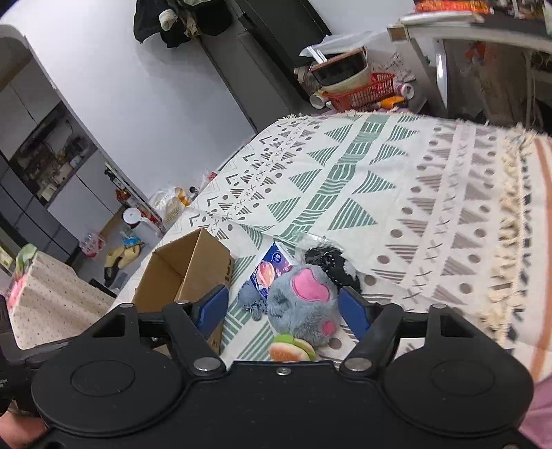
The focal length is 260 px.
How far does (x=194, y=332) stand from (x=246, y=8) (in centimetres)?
95.6

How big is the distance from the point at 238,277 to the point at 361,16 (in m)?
1.027

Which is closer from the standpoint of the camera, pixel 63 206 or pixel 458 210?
pixel 458 210

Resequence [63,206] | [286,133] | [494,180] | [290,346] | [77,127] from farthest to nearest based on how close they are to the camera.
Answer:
1. [77,127]
2. [63,206]
3. [286,133]
4. [494,180]
5. [290,346]

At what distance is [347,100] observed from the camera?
629 millimetres

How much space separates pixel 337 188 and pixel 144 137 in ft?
4.452

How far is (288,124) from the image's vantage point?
760 millimetres

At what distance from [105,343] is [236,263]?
1.431ft

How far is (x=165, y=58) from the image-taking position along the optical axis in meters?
1.238

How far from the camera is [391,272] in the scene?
1.040ft

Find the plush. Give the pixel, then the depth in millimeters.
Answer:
[304, 311], 274 millimeters

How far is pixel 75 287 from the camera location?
737 mm

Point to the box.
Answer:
(186,276)

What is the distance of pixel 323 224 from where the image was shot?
16.55 inches

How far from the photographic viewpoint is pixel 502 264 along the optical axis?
23.6 cm

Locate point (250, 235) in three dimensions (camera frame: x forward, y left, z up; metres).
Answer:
(0.501, 0.064, -0.015)

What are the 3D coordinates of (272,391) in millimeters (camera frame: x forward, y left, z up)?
(48, 2, -36)

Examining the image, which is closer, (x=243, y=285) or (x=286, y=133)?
(x=243, y=285)

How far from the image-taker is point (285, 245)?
433 millimetres
